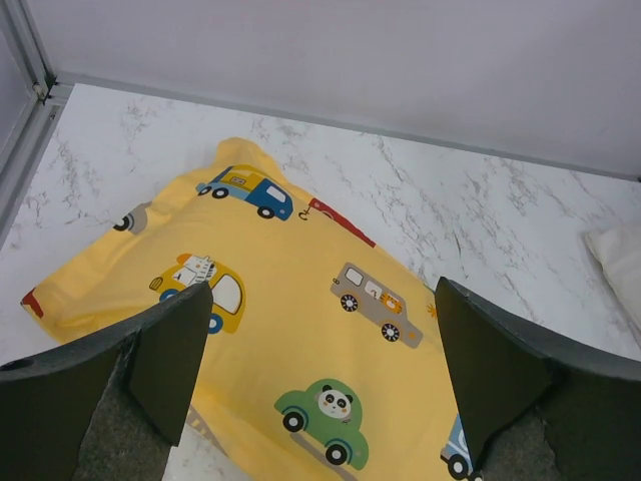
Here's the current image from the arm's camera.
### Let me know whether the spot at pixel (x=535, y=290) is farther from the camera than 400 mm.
Yes

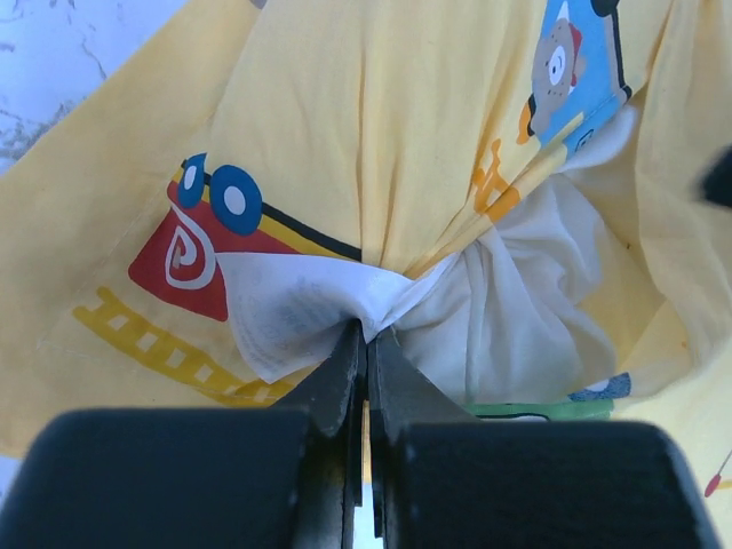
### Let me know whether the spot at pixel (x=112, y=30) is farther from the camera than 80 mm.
Yes

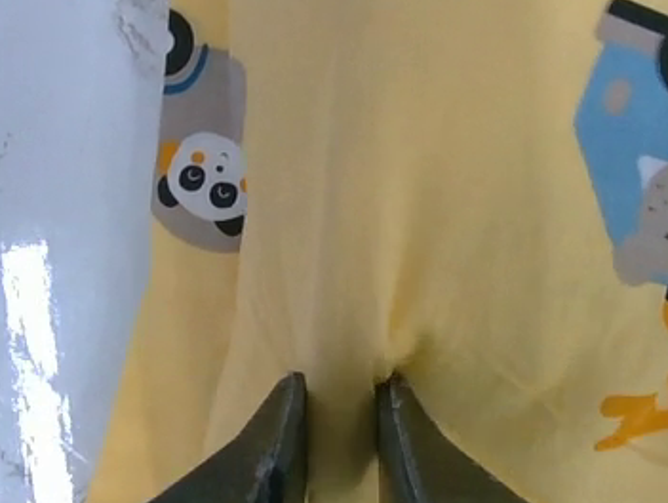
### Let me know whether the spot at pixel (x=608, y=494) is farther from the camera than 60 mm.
Yes

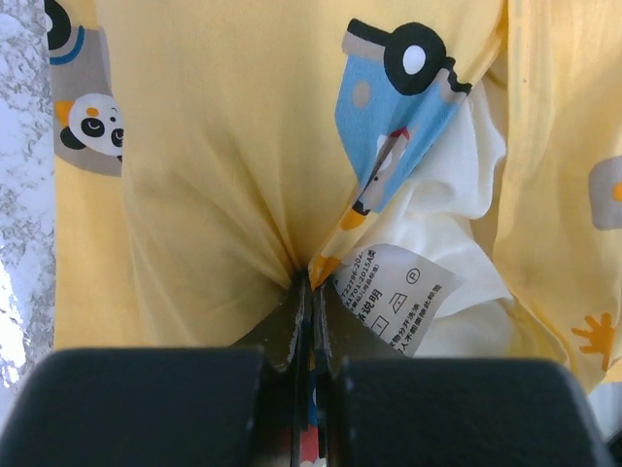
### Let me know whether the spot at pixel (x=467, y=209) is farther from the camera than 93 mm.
Yes

